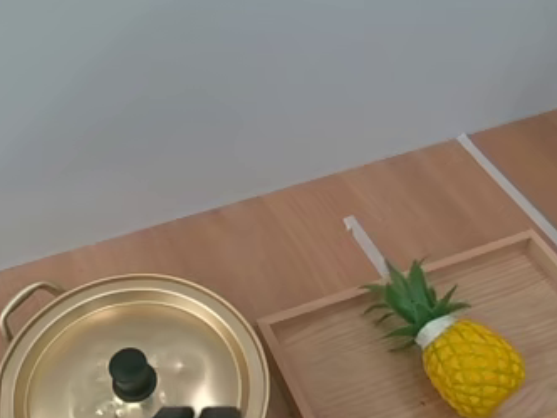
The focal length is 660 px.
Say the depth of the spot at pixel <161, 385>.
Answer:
Its depth is about 15.6 in.
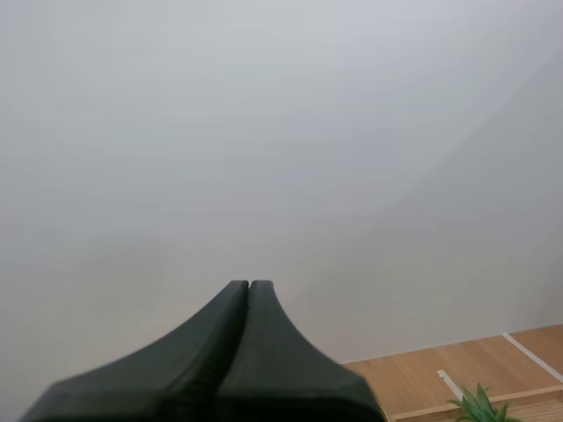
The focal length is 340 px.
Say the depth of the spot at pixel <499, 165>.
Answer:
Its depth is about 22.0 in.
